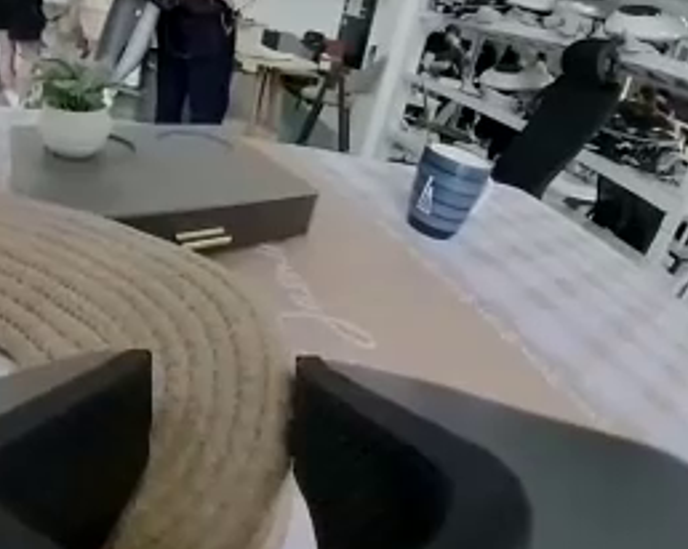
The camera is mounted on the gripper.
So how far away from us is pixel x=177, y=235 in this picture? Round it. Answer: 0.27 meters
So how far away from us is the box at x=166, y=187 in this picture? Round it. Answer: 0.27 meters
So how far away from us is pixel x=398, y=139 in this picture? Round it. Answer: 2.87 meters
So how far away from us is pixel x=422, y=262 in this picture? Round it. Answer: 0.41 meters
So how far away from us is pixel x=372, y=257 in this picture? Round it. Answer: 0.39 meters
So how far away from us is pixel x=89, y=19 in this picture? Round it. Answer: 2.11 meters
